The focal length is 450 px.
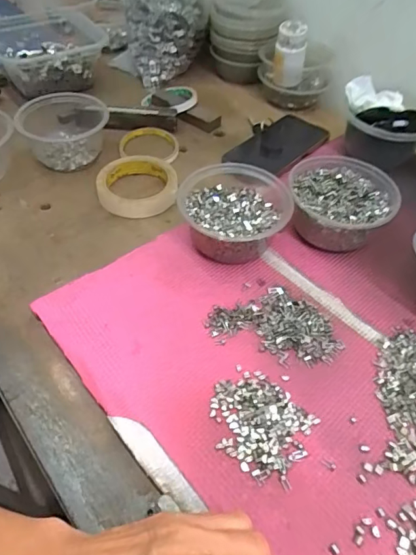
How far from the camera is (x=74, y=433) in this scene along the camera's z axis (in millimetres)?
368

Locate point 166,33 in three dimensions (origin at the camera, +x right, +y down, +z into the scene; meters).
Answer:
(-0.066, -0.388, 0.692)

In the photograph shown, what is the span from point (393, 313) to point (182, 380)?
8.56 inches

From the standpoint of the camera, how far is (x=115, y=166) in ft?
1.848

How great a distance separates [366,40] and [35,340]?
0.607 meters

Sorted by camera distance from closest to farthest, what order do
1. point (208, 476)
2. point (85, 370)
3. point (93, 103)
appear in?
point (208, 476), point (85, 370), point (93, 103)

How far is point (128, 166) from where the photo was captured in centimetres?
57.0

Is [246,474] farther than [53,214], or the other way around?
[53,214]

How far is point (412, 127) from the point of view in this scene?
55.5cm

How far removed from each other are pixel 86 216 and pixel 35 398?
22.4 cm

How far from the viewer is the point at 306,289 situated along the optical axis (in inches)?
18.14

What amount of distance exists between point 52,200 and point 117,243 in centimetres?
11.3

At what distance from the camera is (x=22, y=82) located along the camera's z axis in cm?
66.6

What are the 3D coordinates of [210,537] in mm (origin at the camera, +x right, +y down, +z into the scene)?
(1, 145, 261)

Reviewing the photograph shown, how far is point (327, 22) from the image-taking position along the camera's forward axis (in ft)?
2.143

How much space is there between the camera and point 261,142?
2.444ft

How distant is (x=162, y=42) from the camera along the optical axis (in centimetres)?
70.0

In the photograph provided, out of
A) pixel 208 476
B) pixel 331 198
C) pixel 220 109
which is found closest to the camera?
pixel 208 476

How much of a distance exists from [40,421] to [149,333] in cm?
11.6

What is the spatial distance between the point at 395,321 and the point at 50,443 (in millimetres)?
326

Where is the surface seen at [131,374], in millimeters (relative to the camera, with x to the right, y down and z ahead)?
(-66, 83, 391)

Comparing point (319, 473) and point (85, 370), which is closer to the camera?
point (319, 473)

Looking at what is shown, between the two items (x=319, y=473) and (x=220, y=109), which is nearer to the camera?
(x=319, y=473)
